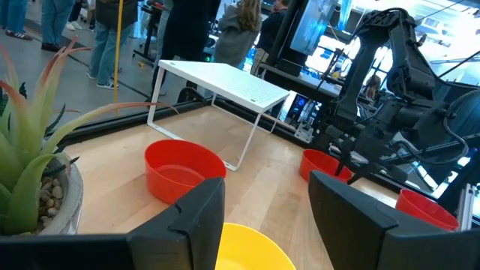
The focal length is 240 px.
depth check: moving the yellow bowl at x=249, y=252 to the green plant at x=27, y=152, does it go closer to the camera or farther from it? Format: JSON
Answer: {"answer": "closer"}
Toward the green plant at x=27, y=152: must the yellow bowl at x=249, y=252 shift left or right in the frame? Format: JSON
Answer: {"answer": "left"}
Relative to where the yellow bowl at x=249, y=252 is in the frame, is the green plant at x=27, y=152 up or down? Format: JSON
Answer: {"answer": "up"}
